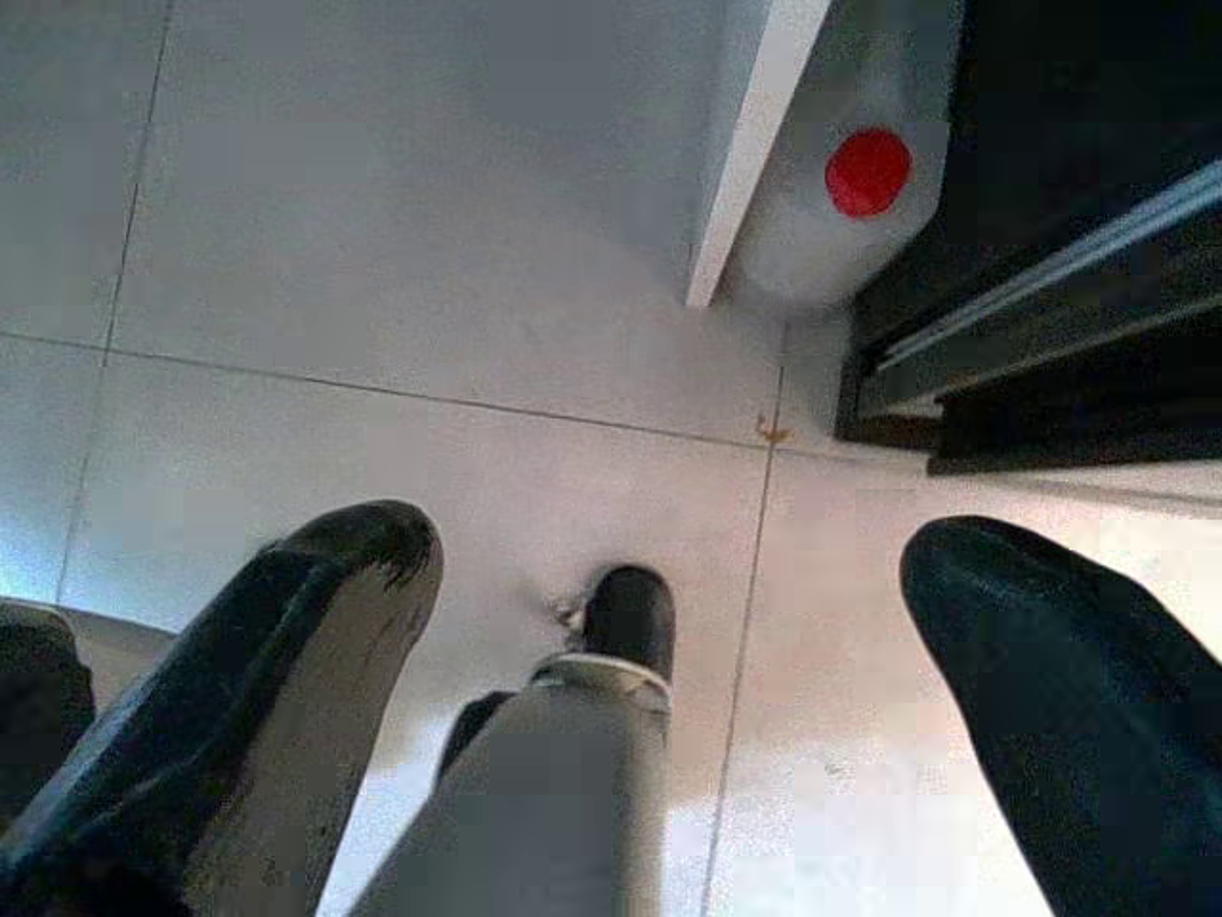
1. Find a red cap. Give the pixel, then the depth in centimetres.
<865, 170>, 42 cm
